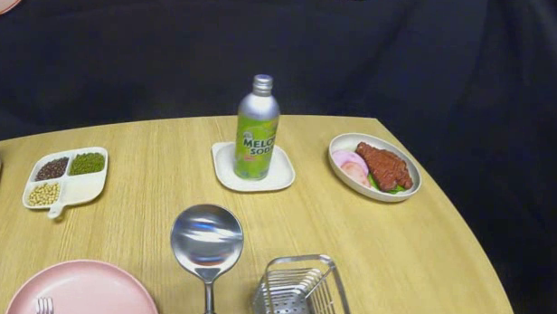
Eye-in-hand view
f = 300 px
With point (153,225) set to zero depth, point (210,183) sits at ten centimetres.
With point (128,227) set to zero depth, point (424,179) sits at twenty-one centimetres.
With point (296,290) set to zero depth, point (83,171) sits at thirteen centimetres.
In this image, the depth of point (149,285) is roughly thirty centimetres.
